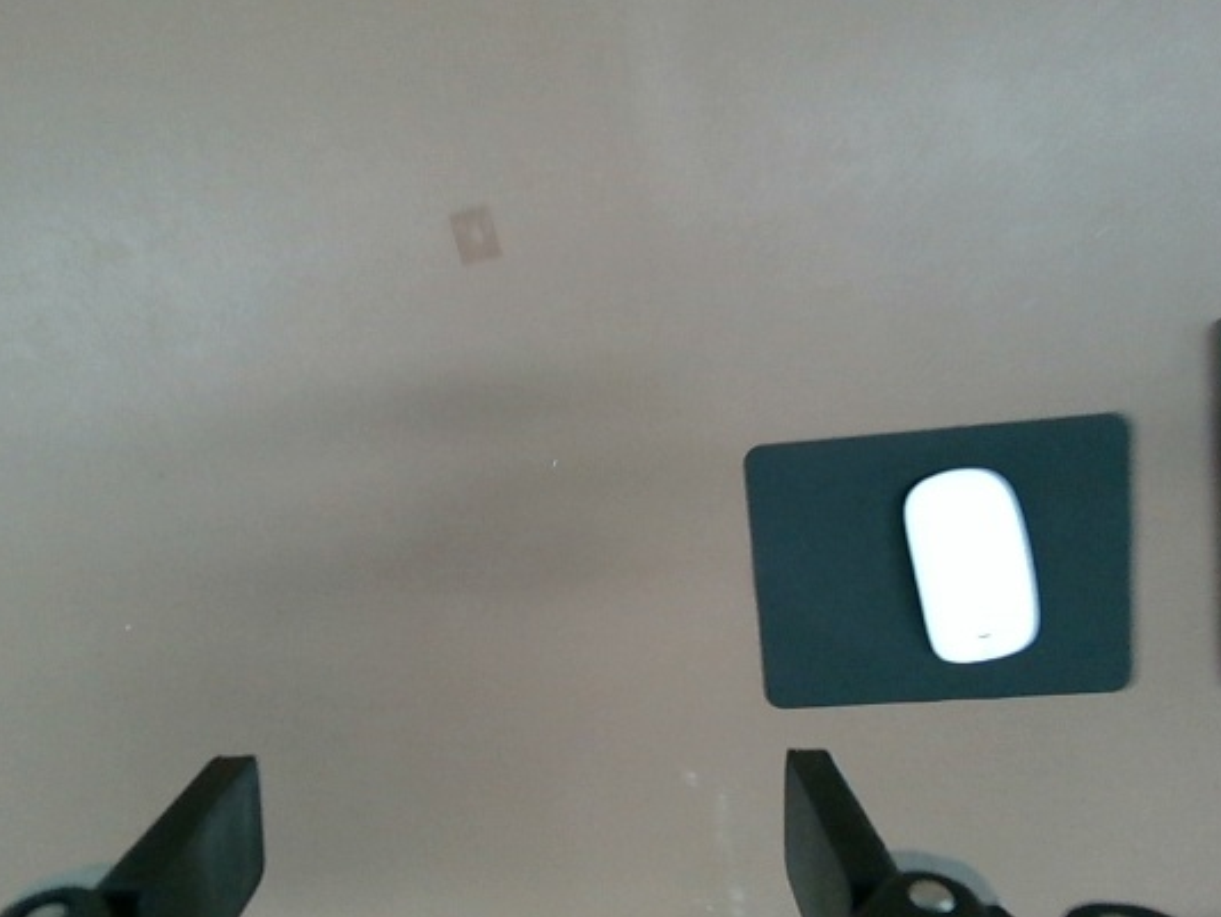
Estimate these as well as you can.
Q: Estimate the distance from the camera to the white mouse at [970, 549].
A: about 475 mm
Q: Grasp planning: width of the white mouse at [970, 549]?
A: about 62 mm
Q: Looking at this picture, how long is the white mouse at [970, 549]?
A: about 107 mm
